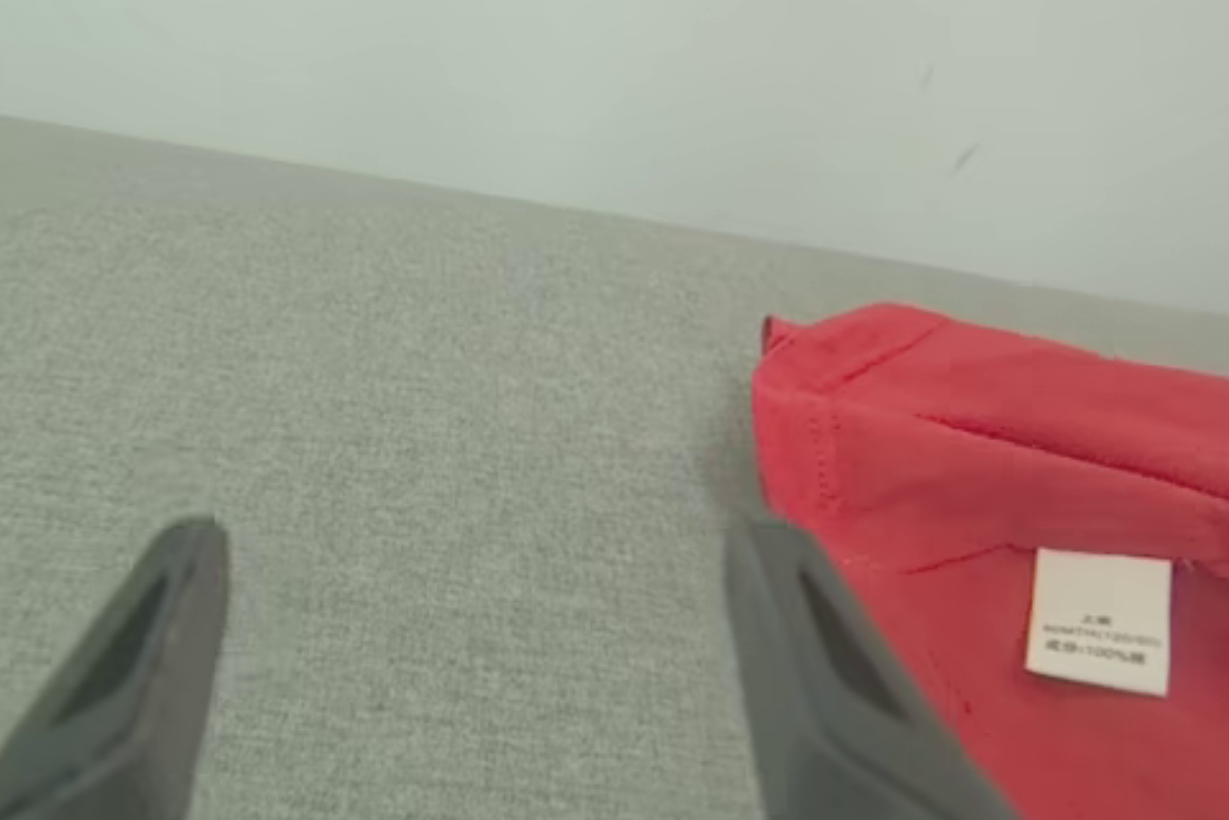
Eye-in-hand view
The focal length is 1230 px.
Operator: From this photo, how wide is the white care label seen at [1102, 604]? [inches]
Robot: 1.0 inches or so.
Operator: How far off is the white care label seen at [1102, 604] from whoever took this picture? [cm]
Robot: About 24.4 centimeters from the camera.
